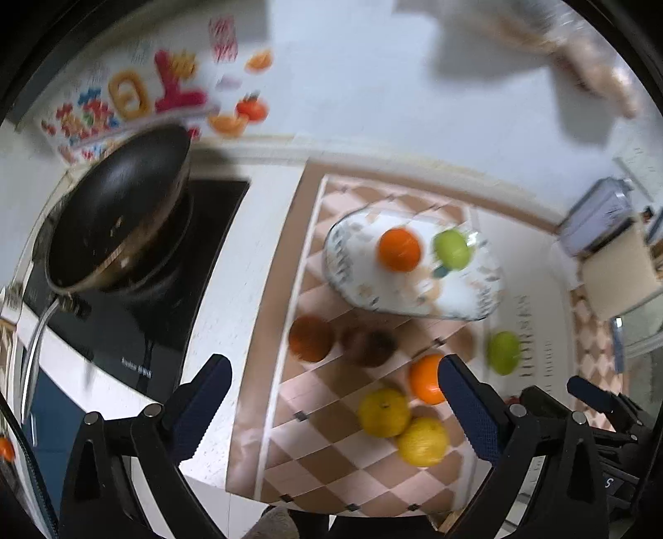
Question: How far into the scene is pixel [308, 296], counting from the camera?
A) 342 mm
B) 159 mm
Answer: A

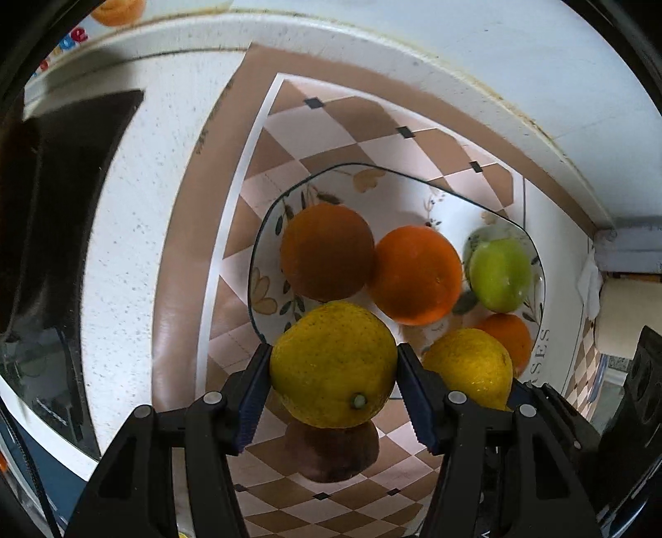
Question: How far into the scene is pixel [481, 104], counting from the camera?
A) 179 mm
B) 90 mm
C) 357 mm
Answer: A

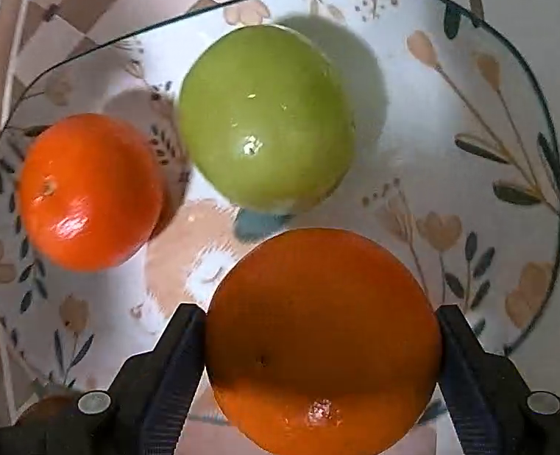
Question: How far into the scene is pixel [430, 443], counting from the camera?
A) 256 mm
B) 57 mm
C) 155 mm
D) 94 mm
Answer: C

